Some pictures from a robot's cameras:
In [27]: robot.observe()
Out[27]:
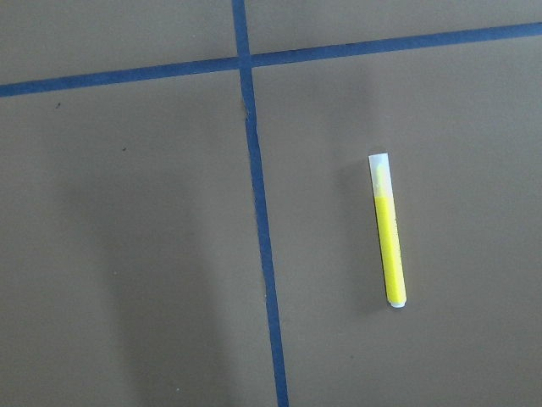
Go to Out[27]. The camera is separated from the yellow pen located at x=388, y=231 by 33.5 cm.
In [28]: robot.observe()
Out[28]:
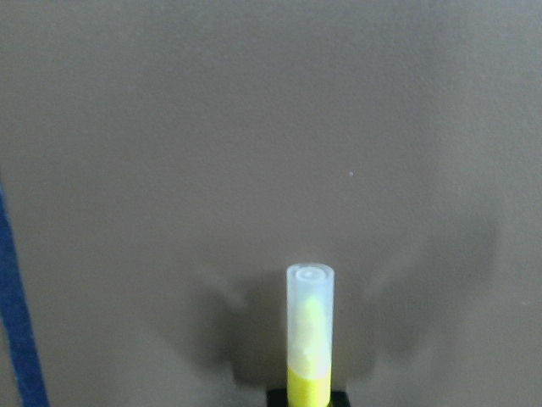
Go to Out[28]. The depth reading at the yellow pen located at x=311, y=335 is 13.0 cm.
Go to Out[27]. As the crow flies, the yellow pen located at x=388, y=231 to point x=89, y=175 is 25.9 cm.
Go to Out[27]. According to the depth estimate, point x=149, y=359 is 35.0 cm from the camera.
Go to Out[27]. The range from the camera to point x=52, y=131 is 33.0 cm.
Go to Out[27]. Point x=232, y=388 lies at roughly 35.4 cm from the camera.
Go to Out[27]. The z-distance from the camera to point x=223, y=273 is 34.4 cm.
